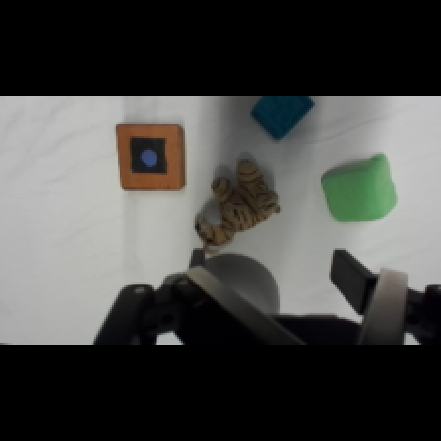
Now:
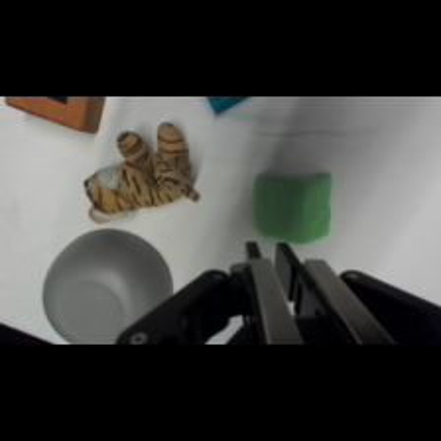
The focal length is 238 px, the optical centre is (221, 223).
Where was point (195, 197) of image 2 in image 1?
[277, 209]
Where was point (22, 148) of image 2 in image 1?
[133, 217]
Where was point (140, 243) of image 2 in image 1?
[243, 260]
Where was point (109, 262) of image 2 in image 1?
[231, 282]
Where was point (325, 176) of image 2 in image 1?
[381, 156]
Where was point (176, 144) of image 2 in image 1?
[255, 174]
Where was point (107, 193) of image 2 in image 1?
[217, 230]
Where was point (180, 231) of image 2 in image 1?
[271, 240]
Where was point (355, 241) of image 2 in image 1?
[422, 200]
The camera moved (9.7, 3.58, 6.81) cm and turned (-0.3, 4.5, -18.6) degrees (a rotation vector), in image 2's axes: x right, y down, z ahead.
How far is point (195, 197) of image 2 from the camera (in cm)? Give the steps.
Same point in image 1: (277, 209)
Lens distortion: small
Corrected for the turn = (277, 209) rotated by (0.3, -4.5, 18.6) degrees = (260, 223)
Parallax in x = 260 - 195 = 65 px
Pixels from centre = 260 - 221 = 39 px
Depth = (focal length * move right - pixels from centre * move ahead) / parallax = (238 * 9.7 - 39 * 6.81) / 65 = (2308.6 - 265.59) / 65 = 2043.01 / 65 = 31.4 cm
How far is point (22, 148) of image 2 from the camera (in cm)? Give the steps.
Same point in image 1: (133, 217)
Lens distortion: small
Corrected for the turn = (133, 217) rotated by (0.3, -4.5, 18.6) degrees = (118, 184)
Parallax in x = 118 - 22 = 96 px
Pixels from centre = 118 - 221 = -103 px
Depth = (focal length * move right - pixels from centre * move ahead) / parallax = (238 * 9.7 - (-103) * 6.81) / 96 = (2308.6 - (-701.43)) / 96 = 3010.03 / 96 = 31.4 cm
